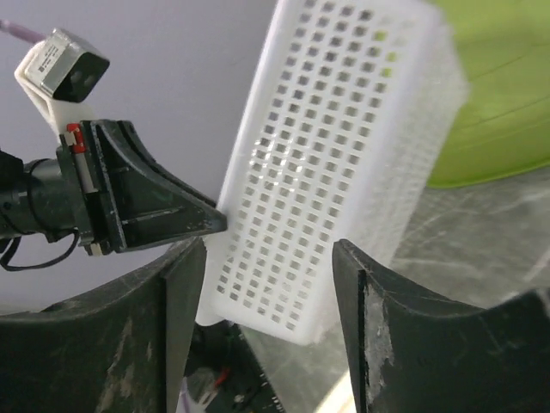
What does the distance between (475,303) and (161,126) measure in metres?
0.552

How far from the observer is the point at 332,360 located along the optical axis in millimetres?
451

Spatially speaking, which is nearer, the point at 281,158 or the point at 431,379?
the point at 431,379

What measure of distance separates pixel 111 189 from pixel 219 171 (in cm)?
46.9

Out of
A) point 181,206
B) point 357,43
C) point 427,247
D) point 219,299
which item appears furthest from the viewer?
point 427,247

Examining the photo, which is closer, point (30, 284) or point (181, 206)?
point (181, 206)

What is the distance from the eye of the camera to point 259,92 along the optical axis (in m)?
0.251

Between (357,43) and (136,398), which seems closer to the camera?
(136,398)

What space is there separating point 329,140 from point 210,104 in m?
0.442

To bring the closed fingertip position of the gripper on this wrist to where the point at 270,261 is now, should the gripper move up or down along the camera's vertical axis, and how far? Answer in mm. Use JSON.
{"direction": "down", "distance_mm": 30}

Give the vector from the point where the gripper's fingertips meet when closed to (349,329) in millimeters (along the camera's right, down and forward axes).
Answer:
(26, 26, -35)

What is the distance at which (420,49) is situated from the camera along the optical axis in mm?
223

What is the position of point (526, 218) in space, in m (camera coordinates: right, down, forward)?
(0.277, 0.017, 0.378)

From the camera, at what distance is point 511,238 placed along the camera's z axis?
0.379 meters

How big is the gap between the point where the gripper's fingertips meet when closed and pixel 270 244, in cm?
12.7

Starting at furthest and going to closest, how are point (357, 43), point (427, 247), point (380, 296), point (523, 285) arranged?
point (427, 247) → point (523, 285) → point (357, 43) → point (380, 296)

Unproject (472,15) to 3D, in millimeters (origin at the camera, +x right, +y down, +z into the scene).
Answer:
(245, -242, 429)

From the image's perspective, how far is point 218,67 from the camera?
60.4 centimetres

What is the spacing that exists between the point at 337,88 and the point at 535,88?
0.249 m

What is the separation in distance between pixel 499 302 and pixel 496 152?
16.6 cm

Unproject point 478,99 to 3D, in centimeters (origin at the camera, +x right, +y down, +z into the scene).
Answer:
(22.4, -11.9, 38.1)

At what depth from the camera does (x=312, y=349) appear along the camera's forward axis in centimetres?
47.5

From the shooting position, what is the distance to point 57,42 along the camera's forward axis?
22.3 cm

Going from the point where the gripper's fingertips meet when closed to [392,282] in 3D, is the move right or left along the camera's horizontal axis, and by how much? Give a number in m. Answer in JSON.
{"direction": "right", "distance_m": 0.034}

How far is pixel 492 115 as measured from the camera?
364 mm

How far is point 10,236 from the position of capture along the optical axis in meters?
0.257

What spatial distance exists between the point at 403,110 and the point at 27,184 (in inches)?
10.95
